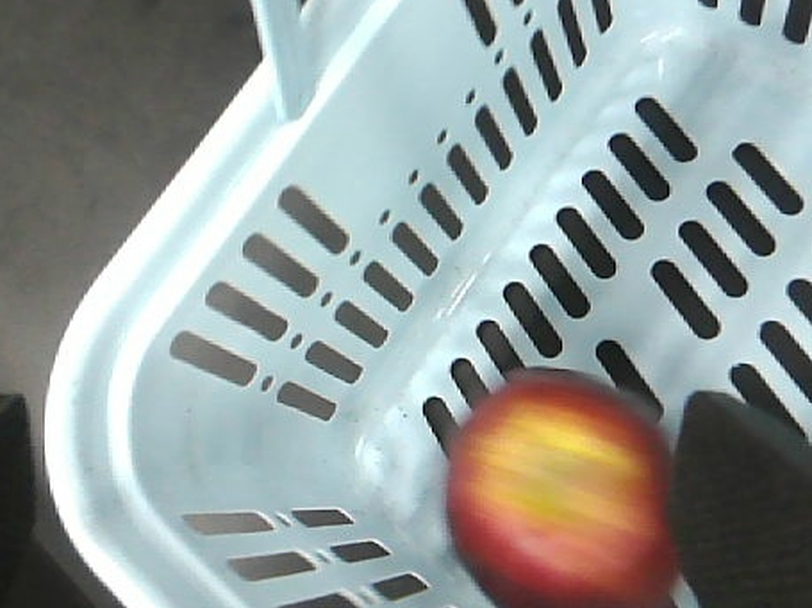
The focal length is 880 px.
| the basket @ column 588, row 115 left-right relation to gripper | right |
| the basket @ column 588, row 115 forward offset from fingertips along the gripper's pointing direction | 9.3 inches |
